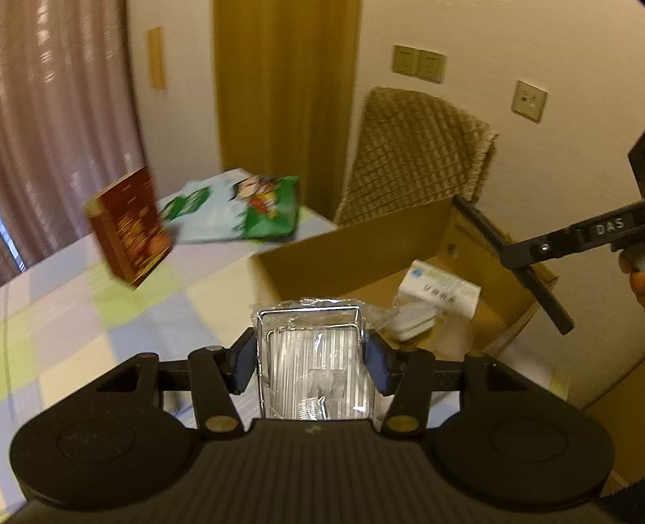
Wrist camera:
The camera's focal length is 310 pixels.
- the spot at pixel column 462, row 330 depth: 378 mm.
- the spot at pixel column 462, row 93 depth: 671 mm.
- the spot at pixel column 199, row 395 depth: 70 mm.
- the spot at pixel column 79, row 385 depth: 292 mm.
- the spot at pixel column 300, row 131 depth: 843 mm.
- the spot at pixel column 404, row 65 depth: 738 mm.
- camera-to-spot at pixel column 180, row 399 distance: 310 mm.
